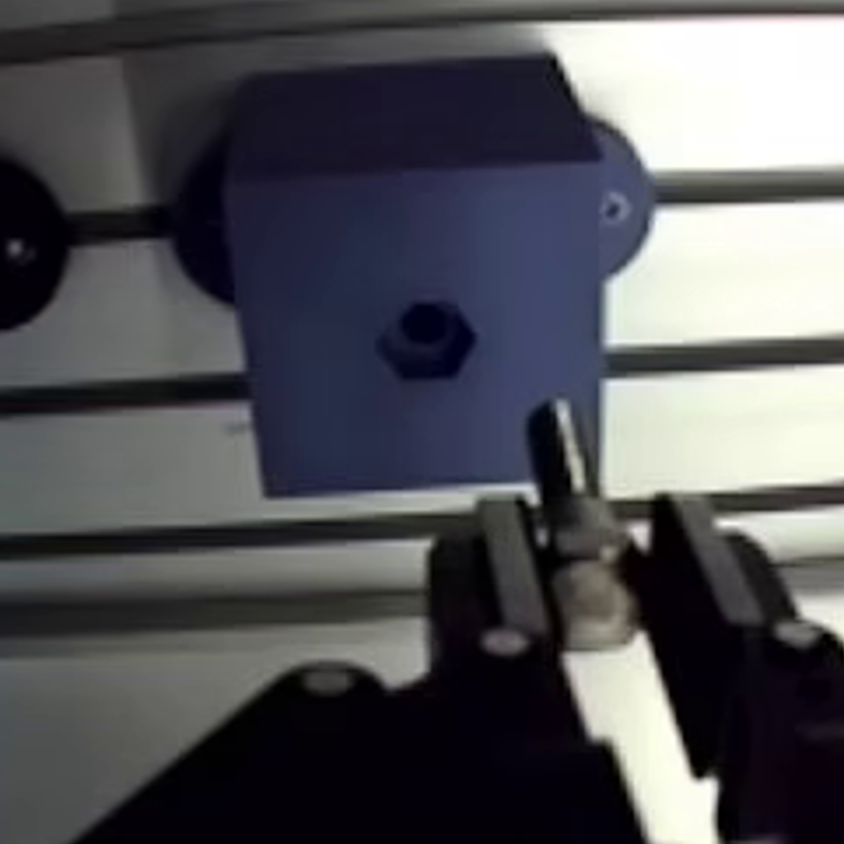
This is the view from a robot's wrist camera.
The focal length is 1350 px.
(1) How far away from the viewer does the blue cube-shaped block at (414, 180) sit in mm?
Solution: approximately 257 millimeters
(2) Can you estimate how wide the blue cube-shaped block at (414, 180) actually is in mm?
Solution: approximately 73 millimeters
